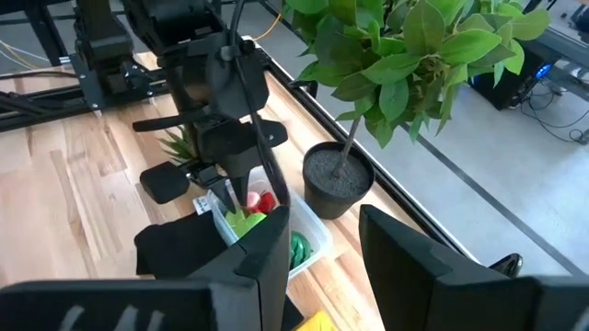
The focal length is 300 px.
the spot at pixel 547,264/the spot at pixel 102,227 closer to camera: spot at pixel 102,227
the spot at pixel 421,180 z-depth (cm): 195.0
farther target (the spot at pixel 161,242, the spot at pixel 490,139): spot at pixel 490,139
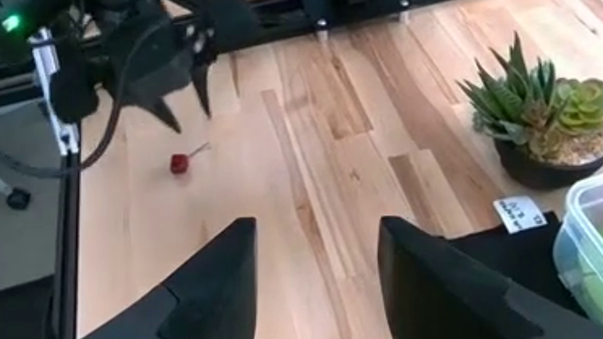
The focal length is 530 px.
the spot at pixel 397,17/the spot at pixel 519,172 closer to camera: spot at pixel 519,172
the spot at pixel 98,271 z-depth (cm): 47.8
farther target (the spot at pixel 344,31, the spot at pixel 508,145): spot at pixel 344,31
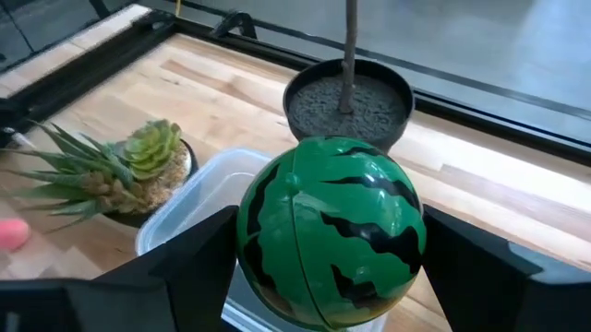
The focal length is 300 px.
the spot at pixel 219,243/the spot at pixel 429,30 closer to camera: spot at pixel 219,243
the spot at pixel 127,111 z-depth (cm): 44.6
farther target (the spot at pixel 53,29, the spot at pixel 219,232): spot at pixel 53,29
